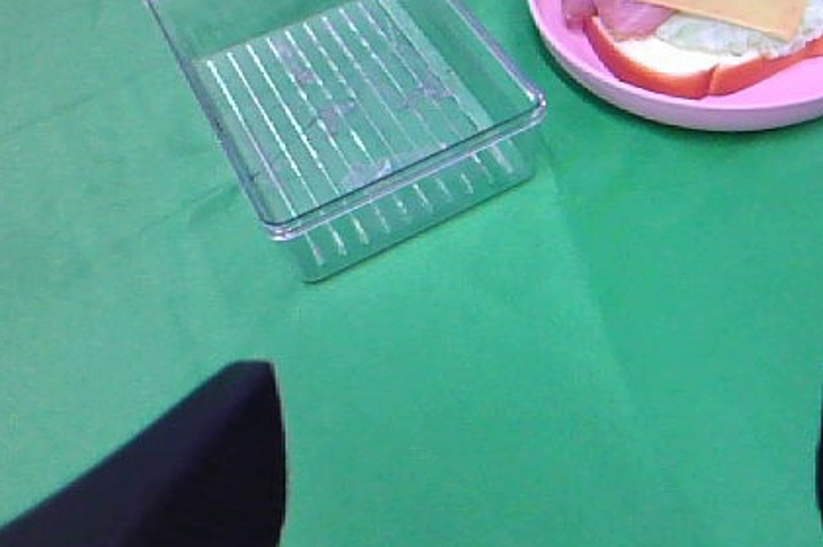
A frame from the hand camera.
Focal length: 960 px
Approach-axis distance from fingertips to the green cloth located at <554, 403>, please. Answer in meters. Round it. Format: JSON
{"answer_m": 0.23}
